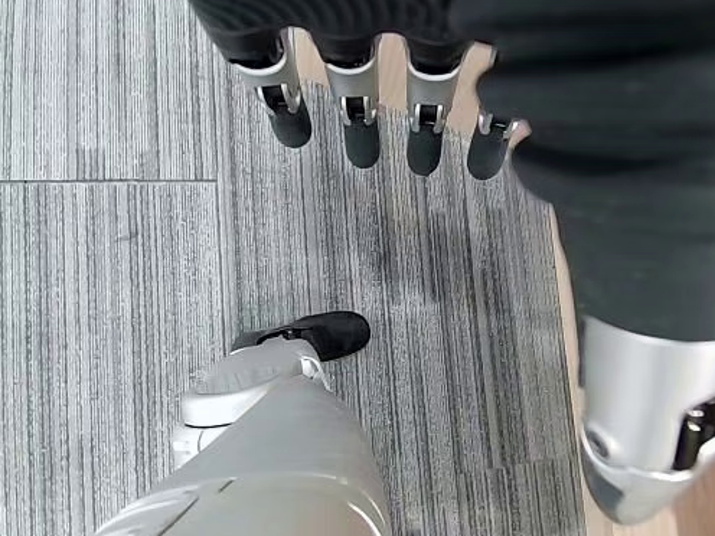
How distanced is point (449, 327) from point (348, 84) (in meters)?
0.547

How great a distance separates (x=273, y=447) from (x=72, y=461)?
520mm

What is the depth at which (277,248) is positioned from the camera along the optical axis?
25.09 inches

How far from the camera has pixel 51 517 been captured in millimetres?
567

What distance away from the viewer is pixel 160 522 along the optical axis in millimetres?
126

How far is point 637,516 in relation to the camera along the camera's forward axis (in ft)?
0.282

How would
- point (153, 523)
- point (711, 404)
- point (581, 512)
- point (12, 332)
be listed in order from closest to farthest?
1. point (711, 404)
2. point (153, 523)
3. point (12, 332)
4. point (581, 512)

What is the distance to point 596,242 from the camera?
61mm

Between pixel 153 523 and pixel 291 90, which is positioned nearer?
pixel 153 523

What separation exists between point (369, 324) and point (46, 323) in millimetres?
402

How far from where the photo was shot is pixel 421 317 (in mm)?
658

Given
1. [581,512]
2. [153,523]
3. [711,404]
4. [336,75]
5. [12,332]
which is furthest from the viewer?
[581,512]

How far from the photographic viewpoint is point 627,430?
0.238 feet

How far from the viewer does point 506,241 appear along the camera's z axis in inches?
27.18

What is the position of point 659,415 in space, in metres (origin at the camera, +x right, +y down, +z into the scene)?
(0.048, 0.024, 0.069)

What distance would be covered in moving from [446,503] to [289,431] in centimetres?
51.7

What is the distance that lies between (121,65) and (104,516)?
0.574 metres

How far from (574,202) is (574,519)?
2.554ft

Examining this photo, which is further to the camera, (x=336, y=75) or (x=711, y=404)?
(x=336, y=75)

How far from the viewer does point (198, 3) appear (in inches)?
3.38

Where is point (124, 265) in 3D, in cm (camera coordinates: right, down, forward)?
(-29.7, -0.3, 60.9)

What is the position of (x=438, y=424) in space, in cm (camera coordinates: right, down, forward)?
(11.9, 22.6, 64.6)
